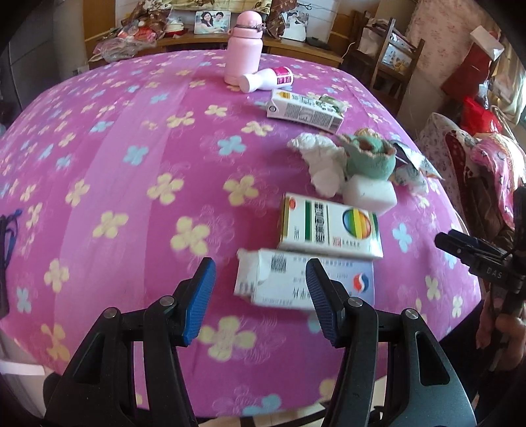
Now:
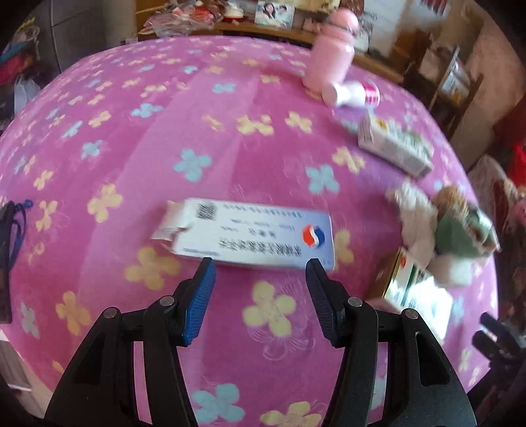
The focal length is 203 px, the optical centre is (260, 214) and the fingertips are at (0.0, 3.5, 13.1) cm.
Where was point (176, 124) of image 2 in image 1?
[123, 131]
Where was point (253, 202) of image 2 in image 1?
[176, 168]
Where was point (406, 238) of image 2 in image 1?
[311, 173]
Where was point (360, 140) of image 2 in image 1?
[267, 112]
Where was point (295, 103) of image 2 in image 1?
[215, 98]
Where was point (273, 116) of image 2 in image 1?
[195, 111]
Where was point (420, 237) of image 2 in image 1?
[322, 168]
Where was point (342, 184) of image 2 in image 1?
[249, 146]
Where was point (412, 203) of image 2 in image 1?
[311, 144]
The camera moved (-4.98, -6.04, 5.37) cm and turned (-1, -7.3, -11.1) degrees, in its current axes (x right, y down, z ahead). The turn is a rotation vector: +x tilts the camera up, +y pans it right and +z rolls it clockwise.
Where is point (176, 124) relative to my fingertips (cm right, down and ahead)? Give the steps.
Same point in image 1: (123, 131)
Lens distortion: too large to triangulate
Estimated depth ≈ 20.7 cm
Right of the camera ≈ -9.9 cm
Down from the camera ≈ -10.7 cm
Offset = (right, down, depth) − fingertips = (-9.9, -10.7, 20.7) − (0.0, 3.5, 13.1) = (-9.9, -14.2, 7.6) cm
Between the fingers? no
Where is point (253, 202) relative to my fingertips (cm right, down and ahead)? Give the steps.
Same point in image 1: (176, 168)
Lens distortion: too large to triangulate
Estimated depth ≈ 16.9 cm
Right of the camera = (x − centre x) × depth ÷ focal length = (253 − 260) × 16.9 ÷ 203 = -0.6 cm
Down from the camera = (y − centre y) × depth ÷ focal length = (202 − 214) × 16.9 ÷ 203 = -1.0 cm
Offset = (right, down, depth) − fingertips = (-0.6, -1.0, 16.9) − (0.0, 3.5, 13.1) = (-0.6, -4.5, 3.8) cm
Between the fingers? no
